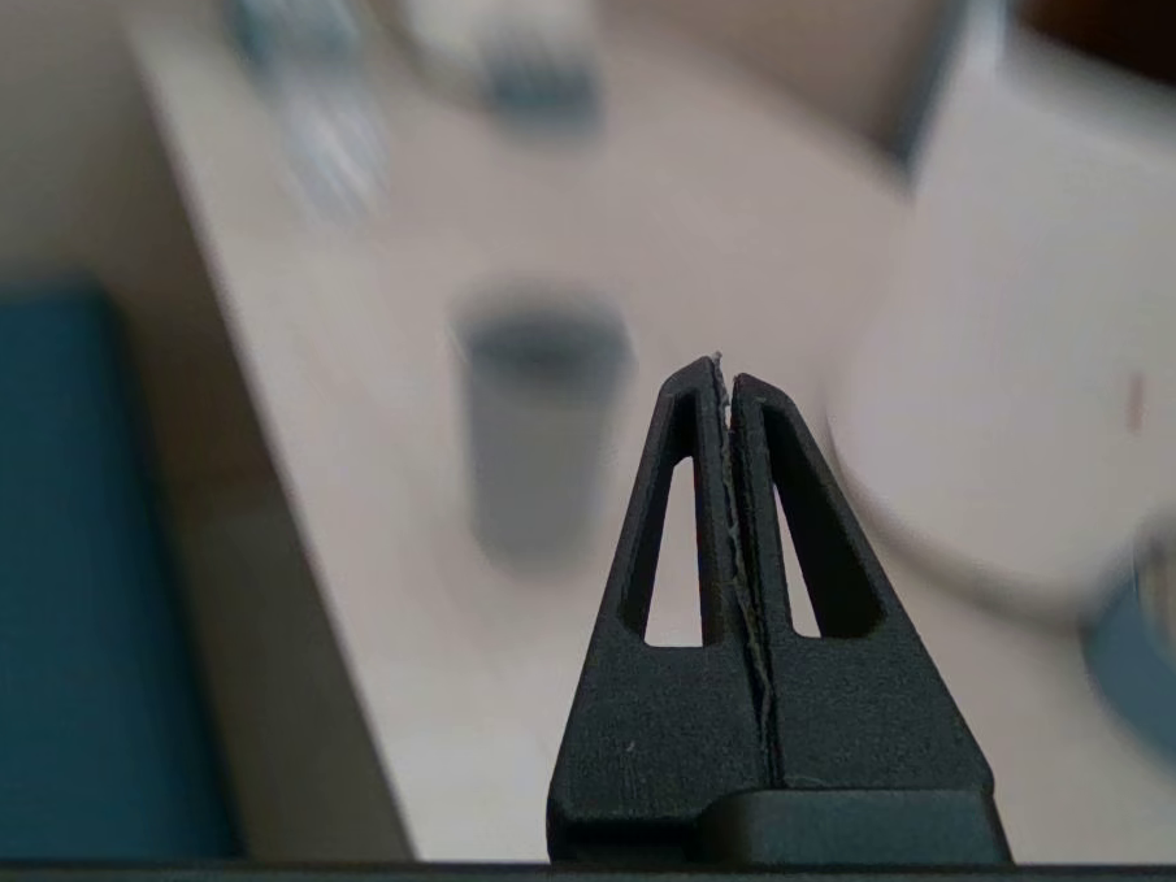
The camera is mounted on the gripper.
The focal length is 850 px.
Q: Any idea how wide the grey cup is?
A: I'd estimate 0.06 m.
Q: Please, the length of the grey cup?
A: 0.13 m end to end.
